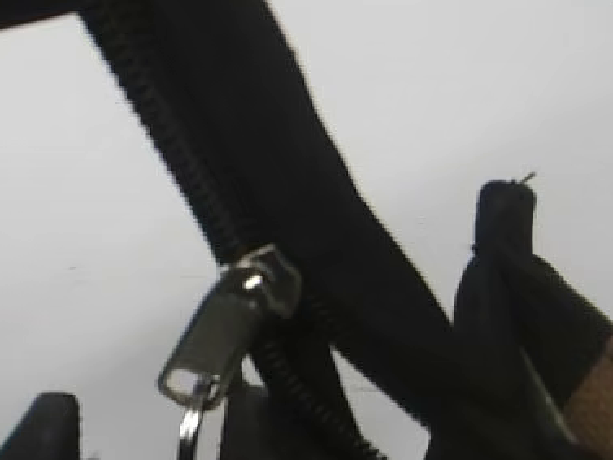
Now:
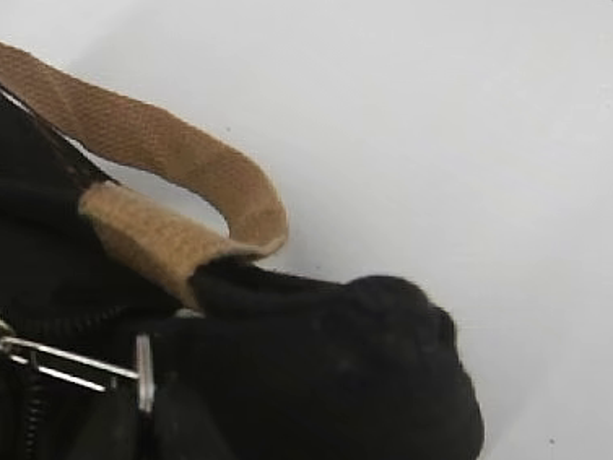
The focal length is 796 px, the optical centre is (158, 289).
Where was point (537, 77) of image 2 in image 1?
out of view
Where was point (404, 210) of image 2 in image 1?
out of view
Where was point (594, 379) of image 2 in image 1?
out of view
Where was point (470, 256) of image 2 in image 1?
out of view
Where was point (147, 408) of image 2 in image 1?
on the gripper
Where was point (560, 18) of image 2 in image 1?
out of view
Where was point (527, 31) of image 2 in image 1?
out of view
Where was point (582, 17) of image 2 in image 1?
out of view
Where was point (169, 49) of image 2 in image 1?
out of view
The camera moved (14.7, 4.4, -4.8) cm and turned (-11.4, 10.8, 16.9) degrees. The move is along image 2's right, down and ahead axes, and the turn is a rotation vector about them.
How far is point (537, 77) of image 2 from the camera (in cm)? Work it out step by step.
Match in image 1: out of view, so can't triangulate
Depth: about 31.3 cm
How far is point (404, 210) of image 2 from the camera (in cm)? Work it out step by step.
Match in image 1: out of view, so can't triangulate
Depth: about 30.8 cm
